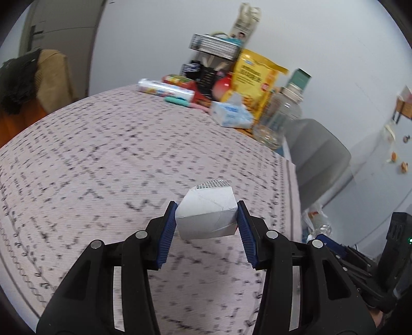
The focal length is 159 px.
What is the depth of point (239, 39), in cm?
63.5
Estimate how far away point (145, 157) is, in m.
0.281
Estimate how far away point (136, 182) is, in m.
0.233
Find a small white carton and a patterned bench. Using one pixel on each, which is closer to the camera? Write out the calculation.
Small white carton: pixel (206, 215), depth ≈ 10.7 cm
Patterned bench: pixel (102, 159), depth ≈ 23.7 cm
Depths: 10.7 < 23.7
Closer: small white carton
